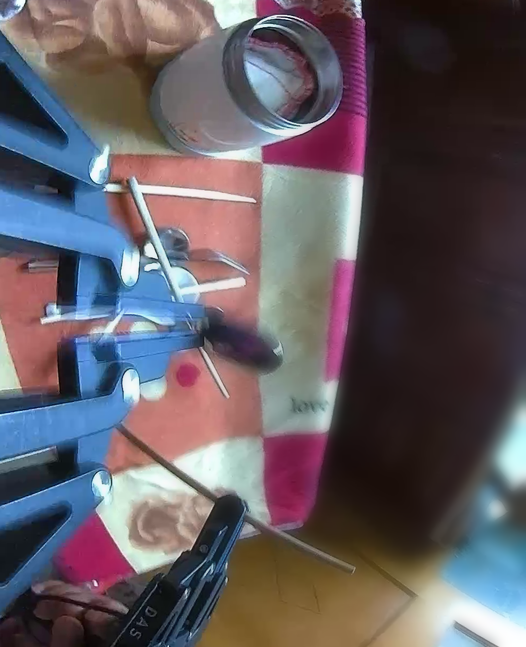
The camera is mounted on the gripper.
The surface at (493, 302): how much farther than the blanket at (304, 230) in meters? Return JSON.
{"value_m": 0.406}
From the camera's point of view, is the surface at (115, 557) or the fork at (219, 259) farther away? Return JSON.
{"value": "surface at (115, 557)"}
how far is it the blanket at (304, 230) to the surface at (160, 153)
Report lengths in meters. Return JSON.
{"value_m": 0.167}
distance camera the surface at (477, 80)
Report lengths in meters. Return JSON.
{"value_m": 0.592}
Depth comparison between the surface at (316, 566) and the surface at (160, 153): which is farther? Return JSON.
{"value": "surface at (316, 566)"}
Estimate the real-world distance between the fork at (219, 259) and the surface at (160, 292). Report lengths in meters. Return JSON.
{"value_m": 0.224}
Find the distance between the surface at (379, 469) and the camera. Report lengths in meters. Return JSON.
{"value_m": 1.152}
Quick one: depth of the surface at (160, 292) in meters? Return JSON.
{"value_m": 0.095}
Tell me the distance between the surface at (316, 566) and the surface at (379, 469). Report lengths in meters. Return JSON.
{"value_m": 0.460}
